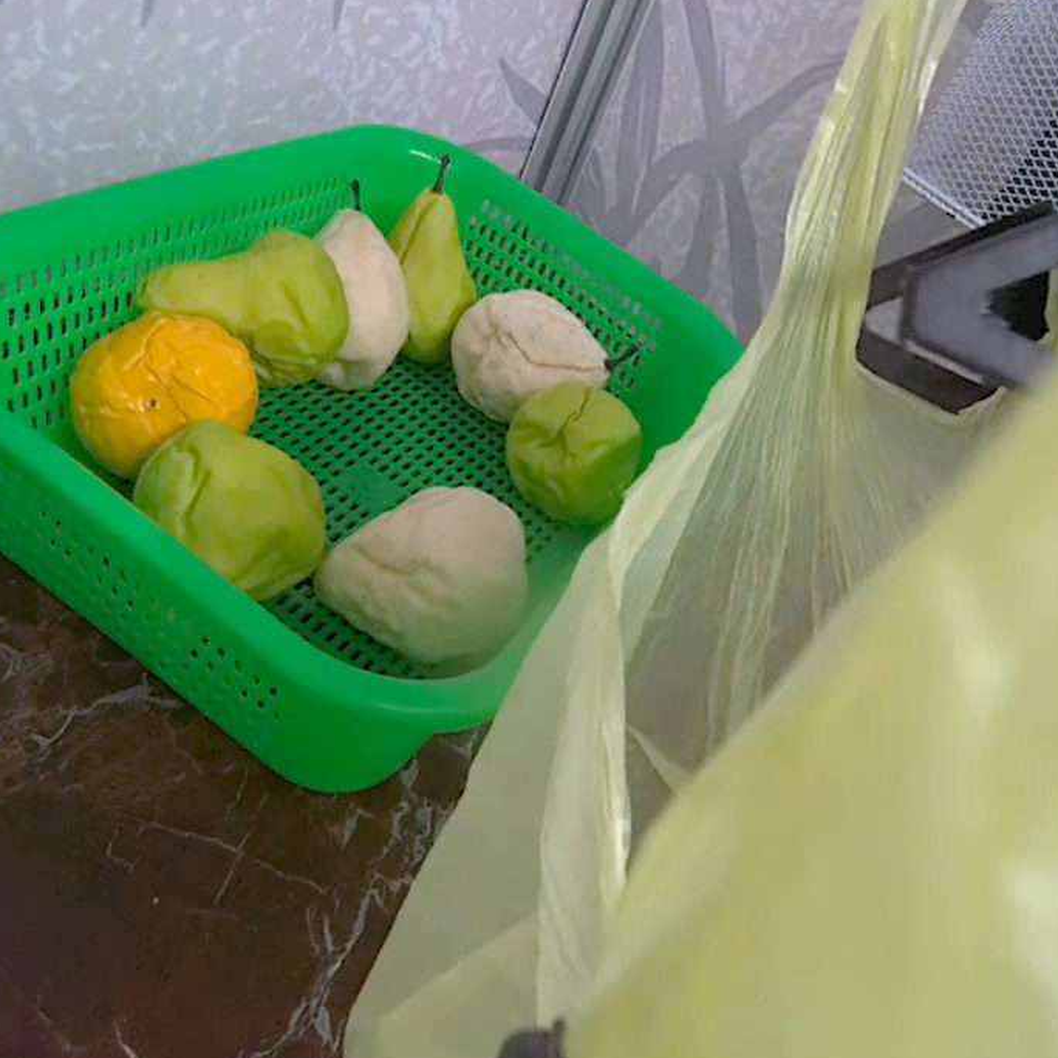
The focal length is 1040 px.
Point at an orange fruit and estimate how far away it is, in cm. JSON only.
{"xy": [164, 373], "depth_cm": 42.6}
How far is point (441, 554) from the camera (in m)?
0.415
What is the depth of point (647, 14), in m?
0.772
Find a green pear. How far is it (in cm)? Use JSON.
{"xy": [432, 257], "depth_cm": 58.1}
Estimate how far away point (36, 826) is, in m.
0.344
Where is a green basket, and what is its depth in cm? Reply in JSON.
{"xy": [10, 290], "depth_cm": 39.9}
